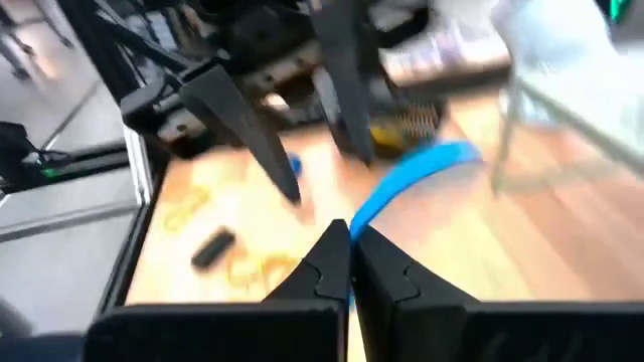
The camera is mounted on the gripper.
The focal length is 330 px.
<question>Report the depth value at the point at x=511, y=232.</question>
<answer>36.2 centimetres</answer>
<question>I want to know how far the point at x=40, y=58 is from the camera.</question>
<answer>457.7 centimetres</answer>
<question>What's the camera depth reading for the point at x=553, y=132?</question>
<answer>48.0 centimetres</answer>
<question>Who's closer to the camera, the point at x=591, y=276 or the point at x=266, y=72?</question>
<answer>the point at x=266, y=72</answer>
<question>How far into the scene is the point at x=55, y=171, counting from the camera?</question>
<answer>58.0 centimetres</answer>
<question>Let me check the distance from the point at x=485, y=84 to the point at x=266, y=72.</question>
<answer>53.6 centimetres</answer>
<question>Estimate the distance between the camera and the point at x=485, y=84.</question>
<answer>59.3 centimetres</answer>
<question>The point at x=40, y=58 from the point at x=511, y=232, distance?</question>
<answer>618.9 centimetres</answer>
